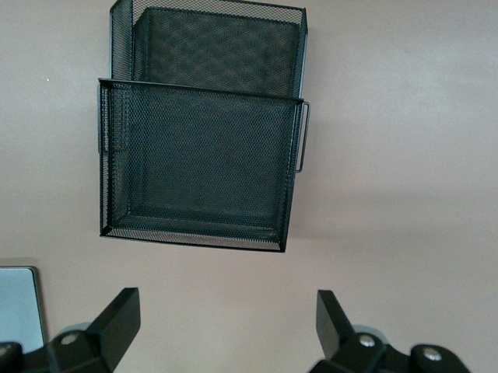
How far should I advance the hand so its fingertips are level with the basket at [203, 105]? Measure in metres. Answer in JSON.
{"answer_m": 0.240}
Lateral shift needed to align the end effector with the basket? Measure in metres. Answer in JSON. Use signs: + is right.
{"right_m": -0.048}
